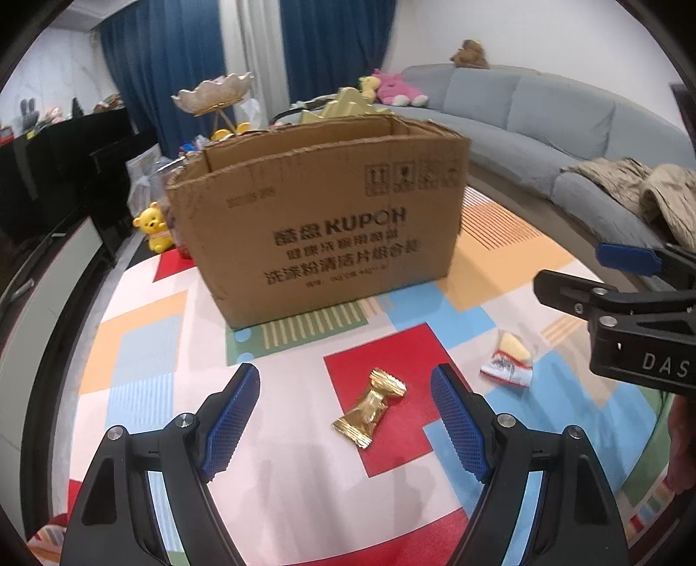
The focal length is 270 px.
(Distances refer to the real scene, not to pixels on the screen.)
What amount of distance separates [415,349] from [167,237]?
1.403ft

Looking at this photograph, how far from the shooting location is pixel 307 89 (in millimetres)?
1978

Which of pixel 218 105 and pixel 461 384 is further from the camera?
pixel 218 105

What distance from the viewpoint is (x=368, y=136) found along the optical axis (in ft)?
0.91

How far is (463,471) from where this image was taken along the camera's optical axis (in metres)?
0.14

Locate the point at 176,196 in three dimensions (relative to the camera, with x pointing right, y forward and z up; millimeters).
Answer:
(-110, 141, 65)

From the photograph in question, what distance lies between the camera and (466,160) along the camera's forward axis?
0.18 meters

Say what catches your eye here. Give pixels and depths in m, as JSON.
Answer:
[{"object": "patterned mat", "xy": [144, 392], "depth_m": 0.195}, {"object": "gold-wrapped candy", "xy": [370, 407], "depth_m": 0.170}, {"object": "cardboard box", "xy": [322, 218], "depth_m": 0.185}]

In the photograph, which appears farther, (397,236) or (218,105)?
(218,105)

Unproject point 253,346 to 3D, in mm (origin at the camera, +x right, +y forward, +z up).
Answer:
(-83, 230, -46)

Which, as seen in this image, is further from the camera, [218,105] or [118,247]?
[118,247]

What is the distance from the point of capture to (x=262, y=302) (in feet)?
0.74

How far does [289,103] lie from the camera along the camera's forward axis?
203.6 cm

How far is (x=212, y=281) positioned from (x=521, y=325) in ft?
0.91

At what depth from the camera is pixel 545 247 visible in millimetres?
303

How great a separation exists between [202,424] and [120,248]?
210.8 cm

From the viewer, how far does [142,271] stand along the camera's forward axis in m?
0.35

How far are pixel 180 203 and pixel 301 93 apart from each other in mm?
2642
